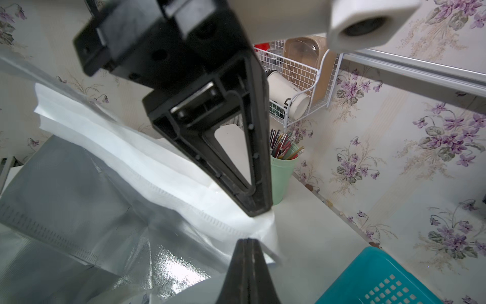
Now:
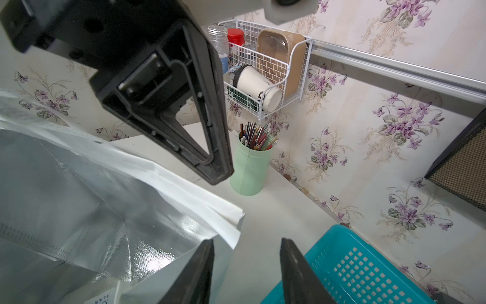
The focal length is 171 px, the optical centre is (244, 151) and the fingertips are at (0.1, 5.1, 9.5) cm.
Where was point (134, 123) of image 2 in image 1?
[180, 145]
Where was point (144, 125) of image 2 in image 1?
[189, 148]
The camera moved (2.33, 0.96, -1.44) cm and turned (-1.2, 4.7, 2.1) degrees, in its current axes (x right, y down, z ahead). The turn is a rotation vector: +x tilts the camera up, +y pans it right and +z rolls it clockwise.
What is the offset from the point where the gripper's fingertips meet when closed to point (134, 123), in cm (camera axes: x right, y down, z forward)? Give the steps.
Match in image 1: (180, 145)
Lens distortion: small
Corrected for the turn = (180, 145) rotated by (1.2, -4.7, -2.1) degrees = (163, 144)
Parallax in x = 163 − 134 = 29 px
Pixels from centre = 163 − 244 = -81 px
Depth = (focal length × move right − pixels from centre × move ahead) / parallax = (171 × 2.33 − (-81) × (-1.44)) / 29 = (398.43 − 116.64) / 29 = 281.79 / 29 = 9.7 cm
Right of the camera ≈ -6.3 cm
Down from the camera ≈ -1.4 cm
Offset = (right, down, depth) − fingertips = (-6.3, -1.4, 9.7) − (0.1, 5.1, 9.5) = (-6.4, -6.5, 0.2) cm
Between the fingers? no
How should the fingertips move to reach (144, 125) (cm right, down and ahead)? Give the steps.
Match in image 1: (189, 148)
Lens distortion: small
Corrected for the turn = (189, 148) rotated by (1.2, -4.7, -2.1) degrees = (173, 147)
Parallax in x = 173 − 144 = 29 px
Pixels from centre = 173 − 244 = -71 px
Depth = (focal length × move right − pixels from centre × move ahead) / parallax = (171 × 2.33 − (-71) × (-1.44)) / 29 = (398.43 − 102.24) / 29 = 296.19 / 29 = 10.2 cm
Right of the camera ≈ -6.0 cm
Down from the camera ≈ -1.4 cm
Offset = (right, down, depth) − fingertips = (-6.0, -1.4, 10.2) − (0.1, 5.1, 9.5) = (-6.1, -6.5, 0.7) cm
Between the fingers? no
